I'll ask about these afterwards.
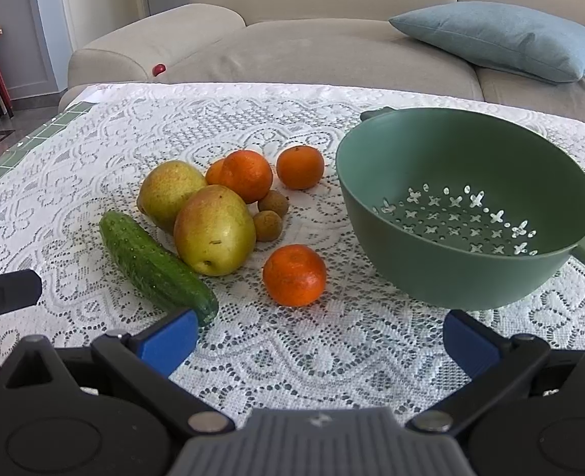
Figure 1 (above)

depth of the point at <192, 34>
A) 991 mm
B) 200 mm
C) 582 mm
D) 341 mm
A)
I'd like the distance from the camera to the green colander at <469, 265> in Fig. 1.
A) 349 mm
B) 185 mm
B)
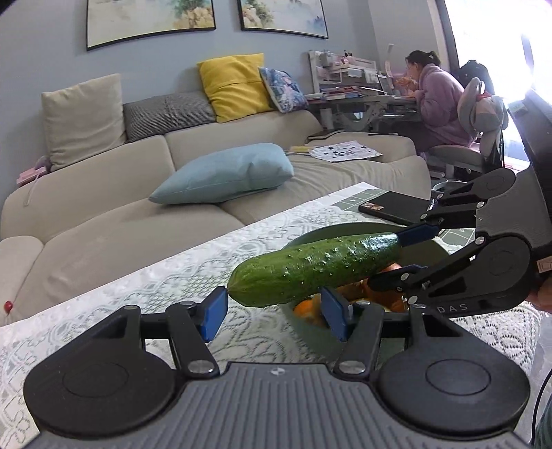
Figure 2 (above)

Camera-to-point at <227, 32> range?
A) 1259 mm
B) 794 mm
A)
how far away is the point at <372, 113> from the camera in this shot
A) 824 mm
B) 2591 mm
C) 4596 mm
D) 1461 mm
D)
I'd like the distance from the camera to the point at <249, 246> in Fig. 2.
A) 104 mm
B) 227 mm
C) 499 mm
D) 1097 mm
C)
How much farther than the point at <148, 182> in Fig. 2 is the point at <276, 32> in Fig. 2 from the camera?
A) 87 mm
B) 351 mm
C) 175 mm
B)
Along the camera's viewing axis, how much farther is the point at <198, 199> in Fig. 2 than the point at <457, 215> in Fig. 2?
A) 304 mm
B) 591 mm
B)
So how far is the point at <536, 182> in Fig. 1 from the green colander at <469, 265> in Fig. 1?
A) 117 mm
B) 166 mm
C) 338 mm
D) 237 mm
B)
